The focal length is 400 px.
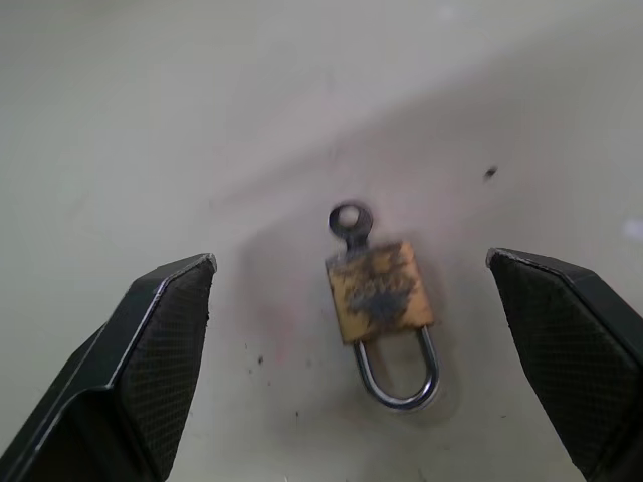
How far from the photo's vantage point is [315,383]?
102 mm

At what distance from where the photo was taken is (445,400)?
9.3 centimetres

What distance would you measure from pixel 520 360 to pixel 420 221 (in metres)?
0.046

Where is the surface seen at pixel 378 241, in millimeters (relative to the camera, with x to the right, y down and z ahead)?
(18, 0, 116)

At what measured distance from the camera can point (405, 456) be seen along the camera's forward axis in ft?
0.301

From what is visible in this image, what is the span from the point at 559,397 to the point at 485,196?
0.198 ft

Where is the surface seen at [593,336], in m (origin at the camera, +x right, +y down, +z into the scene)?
(0.045, 0.016, 0.064)

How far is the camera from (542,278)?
77 millimetres

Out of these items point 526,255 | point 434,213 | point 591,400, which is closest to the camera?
point 591,400

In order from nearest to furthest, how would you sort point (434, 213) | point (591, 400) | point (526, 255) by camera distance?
point (591, 400) → point (526, 255) → point (434, 213)

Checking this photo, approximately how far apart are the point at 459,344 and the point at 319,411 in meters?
0.039

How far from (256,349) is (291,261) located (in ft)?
0.089

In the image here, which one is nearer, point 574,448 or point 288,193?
point 574,448

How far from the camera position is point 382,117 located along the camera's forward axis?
0.445 ft

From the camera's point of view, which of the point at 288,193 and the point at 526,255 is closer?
the point at 526,255

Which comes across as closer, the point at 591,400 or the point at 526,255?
the point at 591,400

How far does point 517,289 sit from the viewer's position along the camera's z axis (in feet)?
0.279

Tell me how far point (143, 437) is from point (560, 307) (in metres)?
0.074

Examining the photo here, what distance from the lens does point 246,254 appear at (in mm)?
122

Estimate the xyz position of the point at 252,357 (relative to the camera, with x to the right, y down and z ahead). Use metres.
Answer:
(-0.017, 0.032, 0.108)

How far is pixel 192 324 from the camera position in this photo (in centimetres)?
8.4

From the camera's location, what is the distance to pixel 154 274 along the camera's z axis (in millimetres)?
78

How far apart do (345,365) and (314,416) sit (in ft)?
0.048
